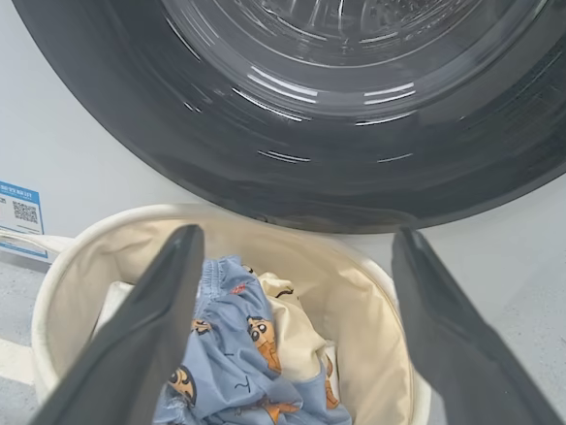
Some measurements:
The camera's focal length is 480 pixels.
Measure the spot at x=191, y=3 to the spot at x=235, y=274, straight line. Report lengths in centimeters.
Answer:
Roughly 23.5 centimeters
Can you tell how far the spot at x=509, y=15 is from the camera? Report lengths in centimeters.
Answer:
Roughly 36.1 centimeters
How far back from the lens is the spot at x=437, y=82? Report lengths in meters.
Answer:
Roughly 0.408 meters
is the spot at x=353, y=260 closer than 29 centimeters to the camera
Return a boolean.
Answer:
False
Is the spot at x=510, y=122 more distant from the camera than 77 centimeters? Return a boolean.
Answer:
False
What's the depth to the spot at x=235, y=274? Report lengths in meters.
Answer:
Roughly 0.436 meters
